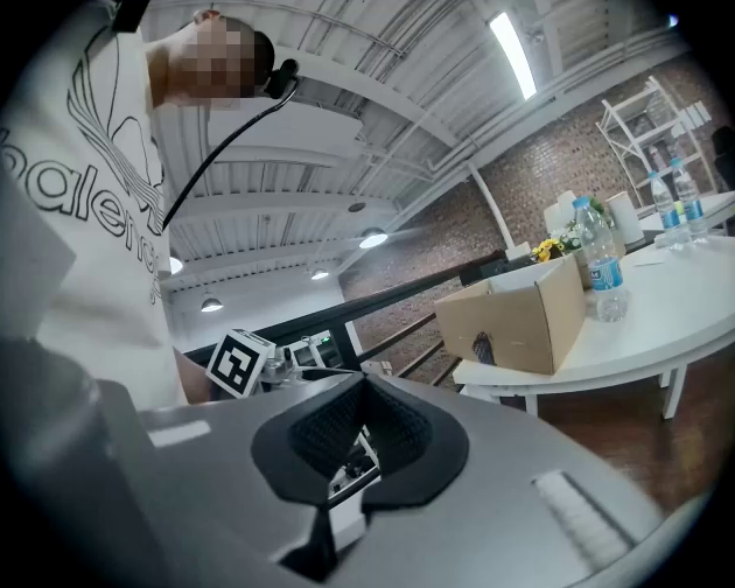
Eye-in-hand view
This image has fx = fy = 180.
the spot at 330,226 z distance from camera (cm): 338.4
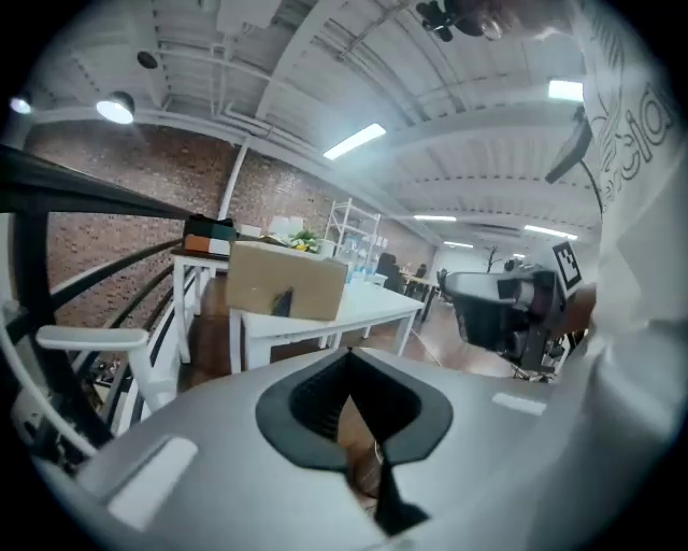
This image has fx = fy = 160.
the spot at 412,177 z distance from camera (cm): 317.4
